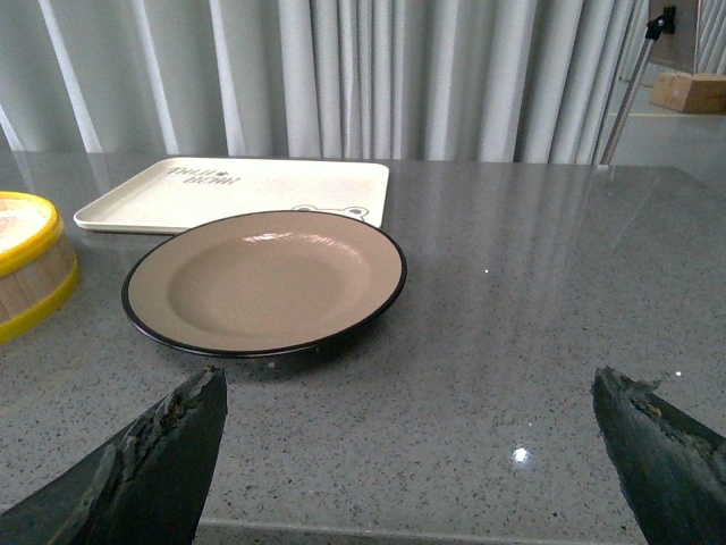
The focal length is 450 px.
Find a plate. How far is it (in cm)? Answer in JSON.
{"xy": [267, 284], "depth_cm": 40.4}
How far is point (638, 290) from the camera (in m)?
0.431
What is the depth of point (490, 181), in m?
0.712
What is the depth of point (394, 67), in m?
0.722
